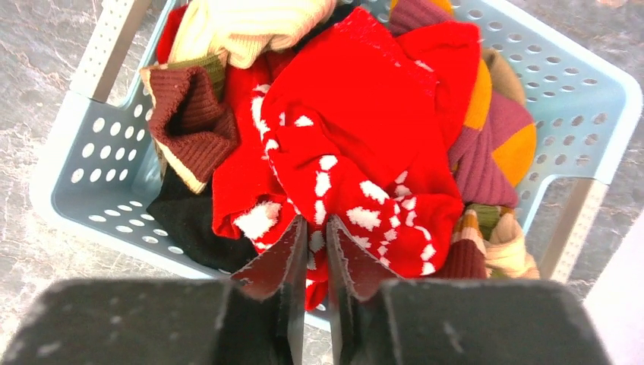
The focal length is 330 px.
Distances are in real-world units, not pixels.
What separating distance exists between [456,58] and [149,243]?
20.0 cm

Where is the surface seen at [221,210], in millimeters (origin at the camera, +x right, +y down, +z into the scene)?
(-54, 14, 178)

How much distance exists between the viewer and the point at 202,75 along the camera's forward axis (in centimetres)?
16.5

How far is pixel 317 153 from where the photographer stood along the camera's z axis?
0.148 m

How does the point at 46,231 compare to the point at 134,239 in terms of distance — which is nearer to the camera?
the point at 134,239

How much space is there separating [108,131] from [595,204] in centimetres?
29.4

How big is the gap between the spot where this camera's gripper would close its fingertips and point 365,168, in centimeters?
3.8

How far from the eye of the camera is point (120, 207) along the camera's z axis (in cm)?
20.3

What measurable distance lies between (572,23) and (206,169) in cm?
32.9

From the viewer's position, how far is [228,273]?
0.183m

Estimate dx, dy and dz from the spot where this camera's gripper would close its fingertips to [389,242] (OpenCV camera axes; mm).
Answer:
(36, 13, 15)

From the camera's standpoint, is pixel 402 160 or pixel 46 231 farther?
pixel 46 231

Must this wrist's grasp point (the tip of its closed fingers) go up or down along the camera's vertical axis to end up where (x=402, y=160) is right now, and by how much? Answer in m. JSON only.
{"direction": "up", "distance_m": 0.029}

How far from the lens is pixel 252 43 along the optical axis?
0.170 m

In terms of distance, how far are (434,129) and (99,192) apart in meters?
0.201

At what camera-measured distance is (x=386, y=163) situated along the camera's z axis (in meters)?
0.168

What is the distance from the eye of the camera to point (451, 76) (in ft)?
0.627

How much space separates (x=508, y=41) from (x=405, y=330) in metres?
0.230

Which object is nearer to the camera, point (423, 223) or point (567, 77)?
point (423, 223)

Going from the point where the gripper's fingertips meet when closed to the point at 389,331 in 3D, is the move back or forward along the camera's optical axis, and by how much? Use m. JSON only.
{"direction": "back", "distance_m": 0.116}

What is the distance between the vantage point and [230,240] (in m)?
0.189

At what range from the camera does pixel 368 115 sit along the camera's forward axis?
0.551 ft

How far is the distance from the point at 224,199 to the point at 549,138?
0.237 m

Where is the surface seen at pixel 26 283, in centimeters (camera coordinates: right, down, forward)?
(-21.6, 7.3, 23.9)

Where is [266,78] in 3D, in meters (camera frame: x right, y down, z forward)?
(-0.030, -0.058, 0.181)

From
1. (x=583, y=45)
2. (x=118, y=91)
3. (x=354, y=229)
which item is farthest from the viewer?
(x=583, y=45)

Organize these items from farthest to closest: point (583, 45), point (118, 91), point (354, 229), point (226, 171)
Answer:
1. point (583, 45)
2. point (118, 91)
3. point (226, 171)
4. point (354, 229)
